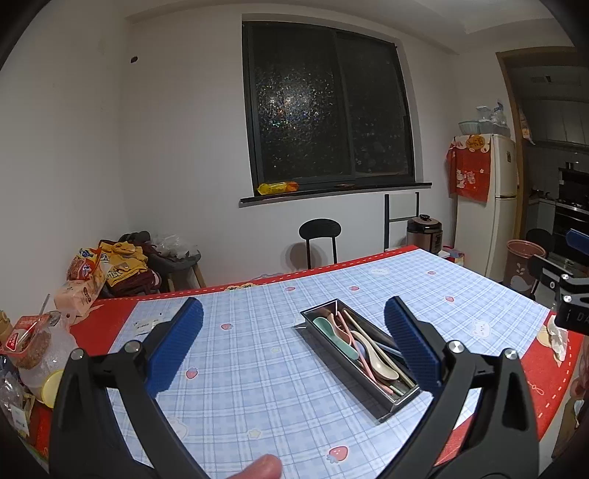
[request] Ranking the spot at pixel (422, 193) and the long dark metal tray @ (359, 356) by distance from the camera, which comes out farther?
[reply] the spot at pixel (422, 193)
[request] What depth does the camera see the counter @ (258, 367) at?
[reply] 0.363 meters
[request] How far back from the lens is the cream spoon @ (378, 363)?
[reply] 0.320 meters
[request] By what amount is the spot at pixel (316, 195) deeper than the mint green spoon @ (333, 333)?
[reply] 1.083 meters
